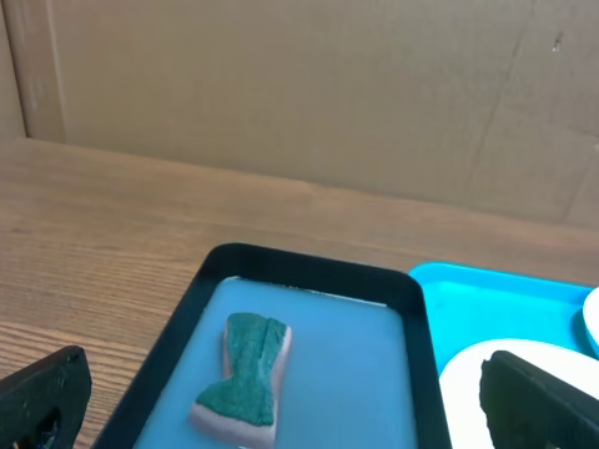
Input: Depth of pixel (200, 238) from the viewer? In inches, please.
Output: 17.8in.
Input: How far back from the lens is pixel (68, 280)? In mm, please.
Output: I'd estimate 364mm.
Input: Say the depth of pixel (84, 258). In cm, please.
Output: 39.5cm, roughly.
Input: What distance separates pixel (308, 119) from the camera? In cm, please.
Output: The depth is 59.5cm.
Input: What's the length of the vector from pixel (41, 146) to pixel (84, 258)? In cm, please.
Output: roughly 35.1cm
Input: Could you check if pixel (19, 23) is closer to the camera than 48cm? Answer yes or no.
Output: no
